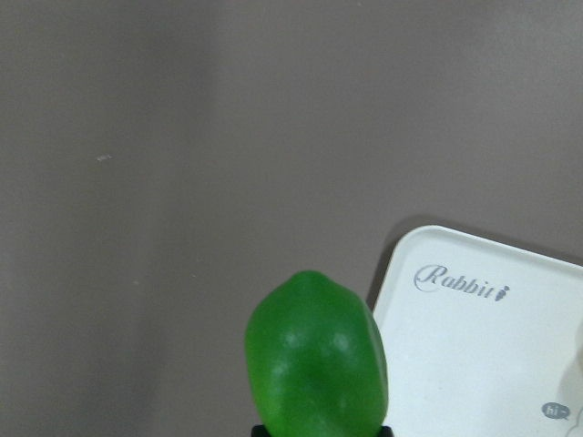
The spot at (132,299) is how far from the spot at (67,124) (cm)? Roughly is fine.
17
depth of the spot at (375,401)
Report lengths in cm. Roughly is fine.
15
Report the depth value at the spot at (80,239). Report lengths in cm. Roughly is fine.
39
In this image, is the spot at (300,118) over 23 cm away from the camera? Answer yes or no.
yes
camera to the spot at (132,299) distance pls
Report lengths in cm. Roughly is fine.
39
